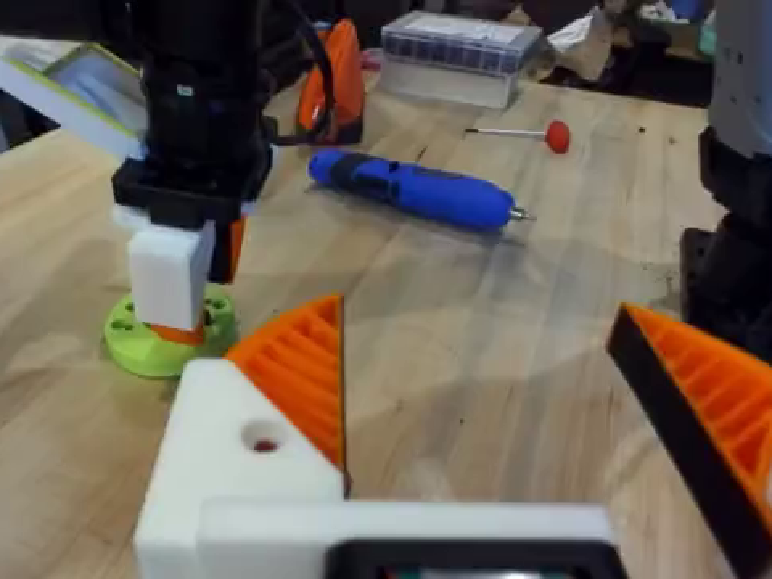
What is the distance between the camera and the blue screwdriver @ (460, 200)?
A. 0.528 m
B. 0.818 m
A
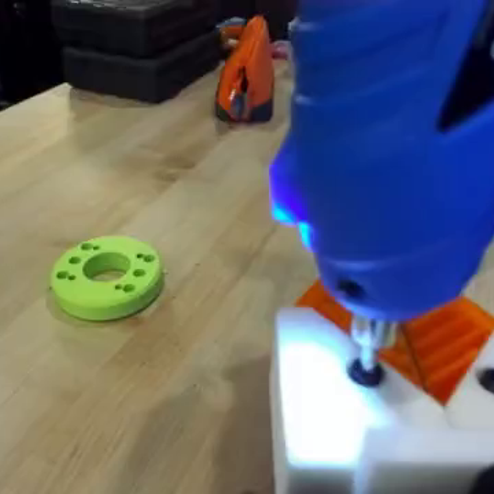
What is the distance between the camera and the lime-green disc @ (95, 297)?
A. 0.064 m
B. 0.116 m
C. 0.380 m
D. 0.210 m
C
